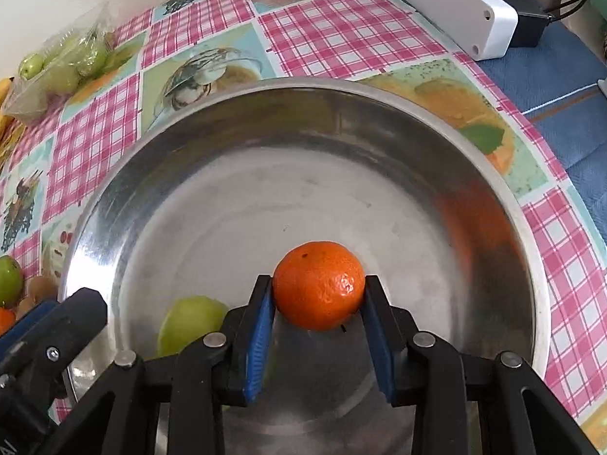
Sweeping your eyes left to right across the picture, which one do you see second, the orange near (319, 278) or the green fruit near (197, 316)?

the orange

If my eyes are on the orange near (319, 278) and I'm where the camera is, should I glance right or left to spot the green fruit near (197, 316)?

left

